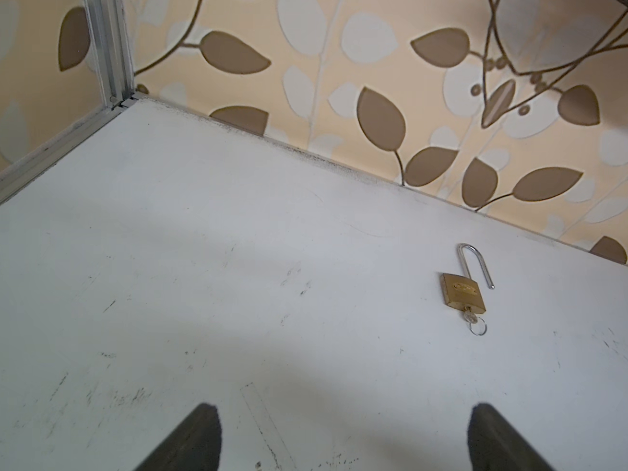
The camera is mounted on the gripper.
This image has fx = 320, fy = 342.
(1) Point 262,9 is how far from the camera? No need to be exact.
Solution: The camera is 19 in from point 262,9.
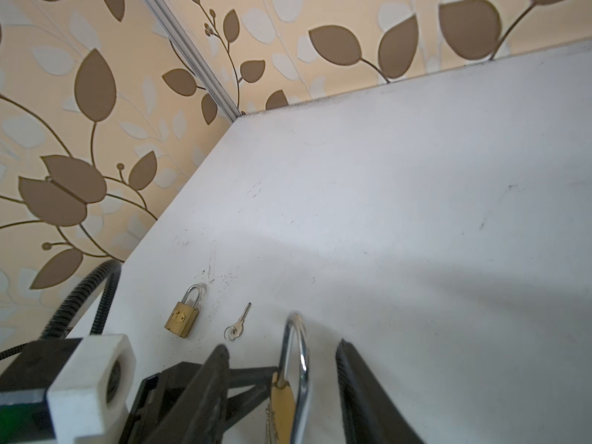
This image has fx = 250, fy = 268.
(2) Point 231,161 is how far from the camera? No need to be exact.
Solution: The camera is 24 in from point 231,161.
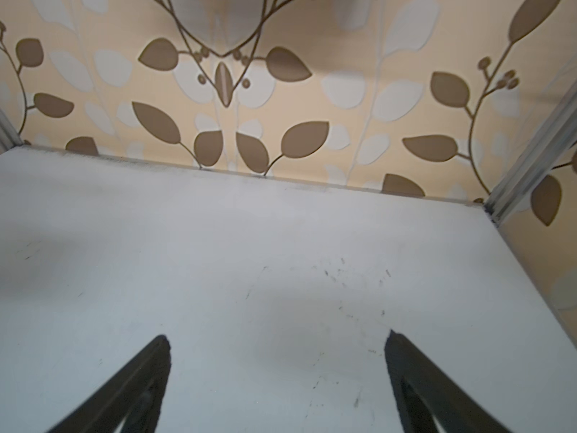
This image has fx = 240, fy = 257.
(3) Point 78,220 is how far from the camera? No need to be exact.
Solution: The camera is 17 in from point 78,220.
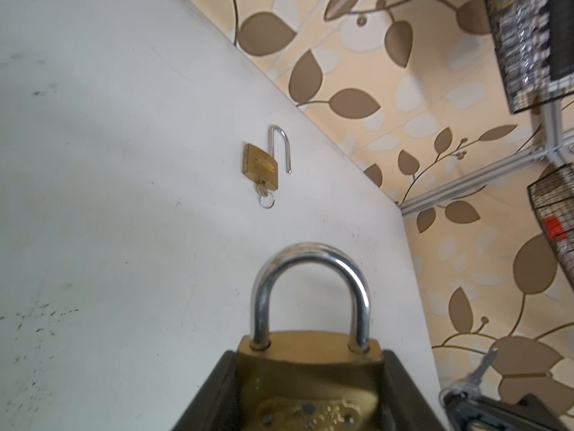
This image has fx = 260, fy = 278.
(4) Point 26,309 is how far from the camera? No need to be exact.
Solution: The camera is 7 in from point 26,309.
